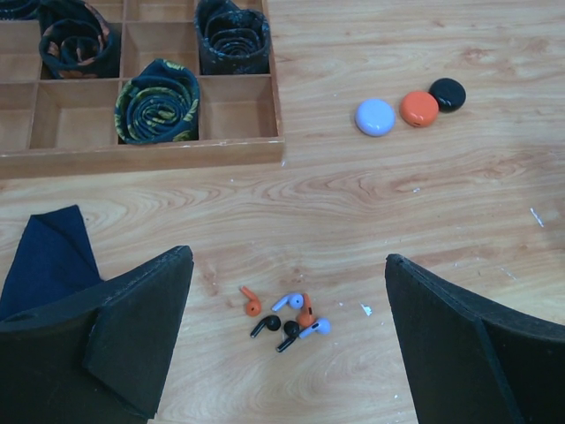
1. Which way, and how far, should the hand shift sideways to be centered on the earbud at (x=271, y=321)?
Left: 1.7 centimetres.
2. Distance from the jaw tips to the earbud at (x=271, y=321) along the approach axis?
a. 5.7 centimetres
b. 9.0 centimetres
a
